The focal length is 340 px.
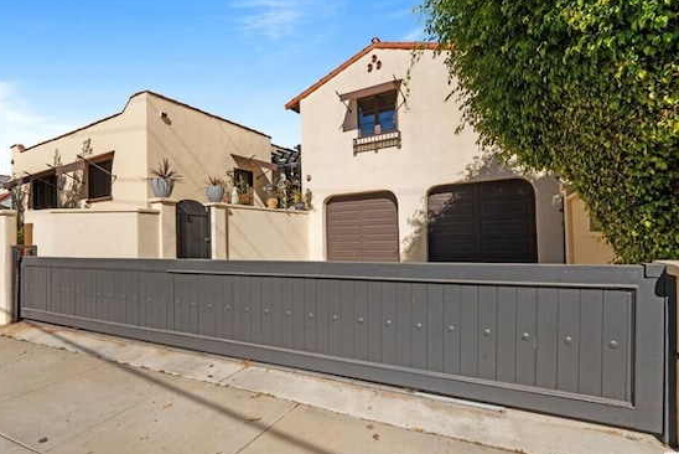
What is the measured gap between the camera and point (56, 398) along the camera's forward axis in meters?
3.16

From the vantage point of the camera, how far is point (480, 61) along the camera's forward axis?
3233 millimetres

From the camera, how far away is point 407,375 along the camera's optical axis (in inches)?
123

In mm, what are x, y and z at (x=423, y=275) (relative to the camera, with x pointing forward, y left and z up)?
(3087, -750, -445)

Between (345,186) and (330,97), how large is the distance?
264 cm

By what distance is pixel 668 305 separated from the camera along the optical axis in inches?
94.1

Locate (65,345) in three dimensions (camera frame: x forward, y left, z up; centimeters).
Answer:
(464, 397, -171)

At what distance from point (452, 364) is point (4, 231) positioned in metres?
7.58

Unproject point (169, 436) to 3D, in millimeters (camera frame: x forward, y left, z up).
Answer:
(2530, 1328, -1621)

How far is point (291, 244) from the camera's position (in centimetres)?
914

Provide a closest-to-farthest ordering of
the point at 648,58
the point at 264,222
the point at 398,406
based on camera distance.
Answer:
the point at 648,58 → the point at 398,406 → the point at 264,222

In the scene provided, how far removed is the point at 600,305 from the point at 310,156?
8.30 m

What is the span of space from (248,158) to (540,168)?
9735 millimetres

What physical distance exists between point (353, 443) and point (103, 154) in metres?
10.5

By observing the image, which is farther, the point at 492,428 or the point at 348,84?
the point at 348,84

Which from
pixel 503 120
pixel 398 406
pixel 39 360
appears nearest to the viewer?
pixel 398 406

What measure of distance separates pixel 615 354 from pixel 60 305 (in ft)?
23.8

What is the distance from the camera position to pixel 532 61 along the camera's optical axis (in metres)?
2.74

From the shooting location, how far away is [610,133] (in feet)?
8.70

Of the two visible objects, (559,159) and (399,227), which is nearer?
(559,159)

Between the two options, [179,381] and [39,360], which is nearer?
[179,381]

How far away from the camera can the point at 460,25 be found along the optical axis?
3361 millimetres

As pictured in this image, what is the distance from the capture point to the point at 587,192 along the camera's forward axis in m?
3.10
